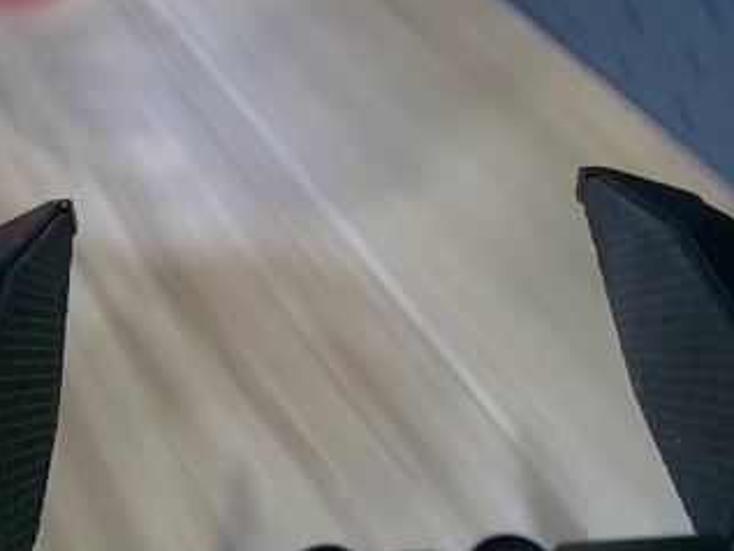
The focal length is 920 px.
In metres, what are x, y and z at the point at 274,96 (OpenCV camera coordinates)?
(-0.032, -0.062, 0.307)

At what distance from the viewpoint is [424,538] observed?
0.250 m

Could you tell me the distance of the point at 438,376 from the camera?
0.873 feet

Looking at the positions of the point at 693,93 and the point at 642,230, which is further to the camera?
the point at 693,93

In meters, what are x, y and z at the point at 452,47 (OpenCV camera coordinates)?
(0.029, -0.077, 0.306)

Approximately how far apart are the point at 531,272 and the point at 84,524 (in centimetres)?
14.8

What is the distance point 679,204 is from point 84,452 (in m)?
0.208

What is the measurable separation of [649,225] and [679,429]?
2.3 centimetres

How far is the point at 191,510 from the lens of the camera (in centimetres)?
26.1

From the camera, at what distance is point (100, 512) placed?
26.4 cm

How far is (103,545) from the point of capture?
10.26 inches

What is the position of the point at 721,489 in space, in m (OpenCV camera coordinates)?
(0.035, 0.021, 0.097)

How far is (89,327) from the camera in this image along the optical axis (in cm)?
28.4

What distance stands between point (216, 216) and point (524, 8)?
124 millimetres

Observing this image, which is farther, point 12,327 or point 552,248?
point 552,248

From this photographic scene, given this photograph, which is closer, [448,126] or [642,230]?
[642,230]

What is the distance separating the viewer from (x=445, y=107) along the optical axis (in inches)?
11.72

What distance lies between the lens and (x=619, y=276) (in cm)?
12.5

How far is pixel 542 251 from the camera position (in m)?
0.276

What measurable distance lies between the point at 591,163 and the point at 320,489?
4.95 inches

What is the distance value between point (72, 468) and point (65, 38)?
16.0 cm
